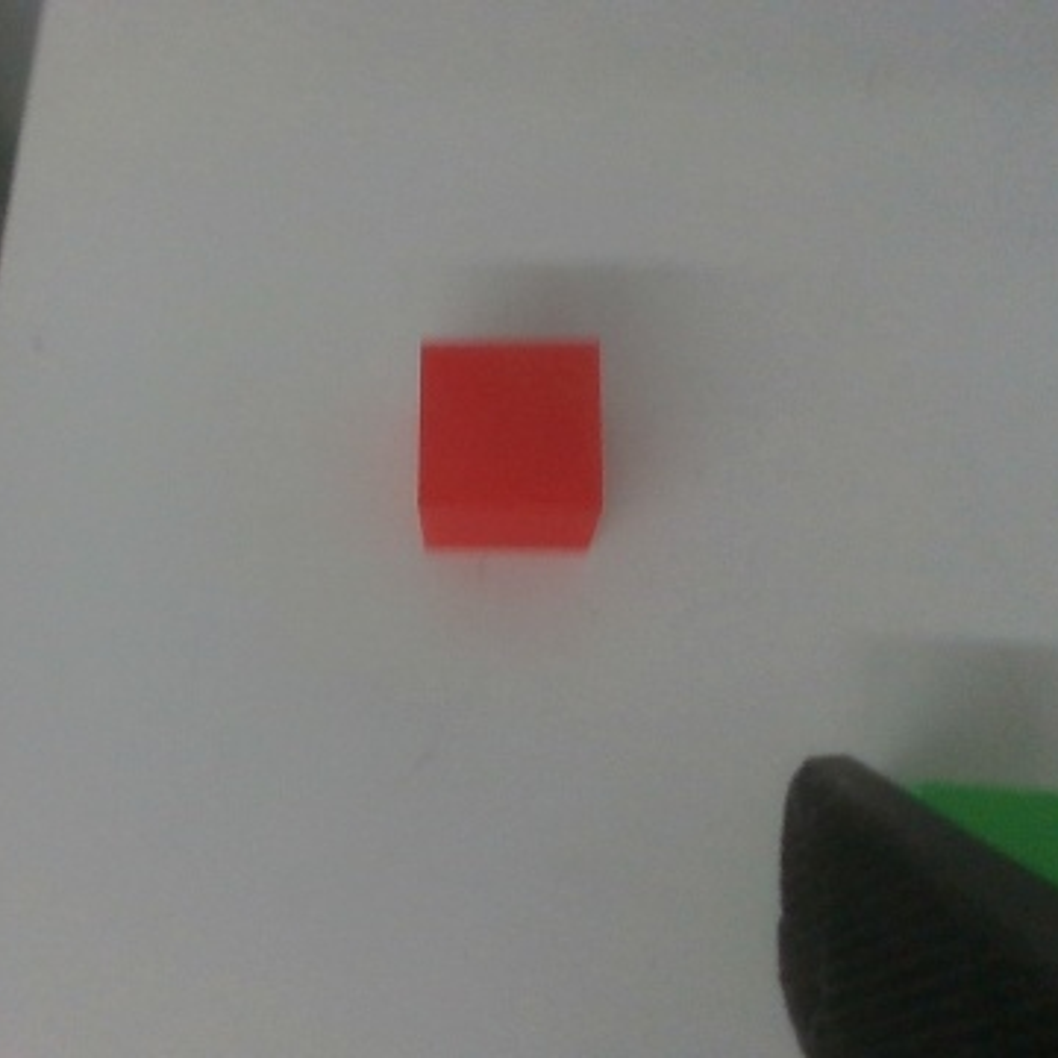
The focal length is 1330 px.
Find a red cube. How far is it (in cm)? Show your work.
Position in the image: (515, 445)
Edges: (511, 339), (511, 551)
Apparent span = 551 - 339 = 212 px
Physical span ~ 6.2 cm
Distance = focal length * physical span / apparent span = 1330 * 6.2 / 212 = 38.9 cm
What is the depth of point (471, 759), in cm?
38.5
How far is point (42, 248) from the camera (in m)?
0.451
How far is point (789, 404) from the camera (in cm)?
40.4
